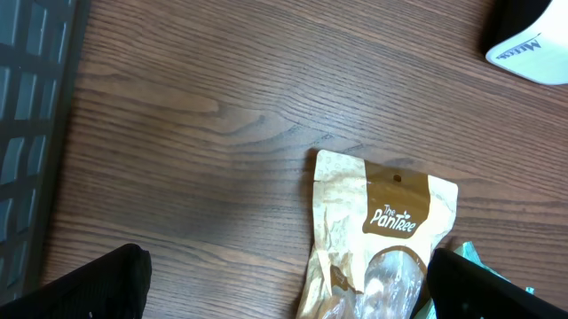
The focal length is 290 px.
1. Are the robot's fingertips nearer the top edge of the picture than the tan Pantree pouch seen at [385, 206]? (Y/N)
N.
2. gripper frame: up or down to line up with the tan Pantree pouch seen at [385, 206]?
Down.
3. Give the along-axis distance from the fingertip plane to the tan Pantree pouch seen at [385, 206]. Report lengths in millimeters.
124 millimeters.
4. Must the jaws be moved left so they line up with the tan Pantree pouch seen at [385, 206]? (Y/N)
N
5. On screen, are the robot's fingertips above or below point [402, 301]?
Above.
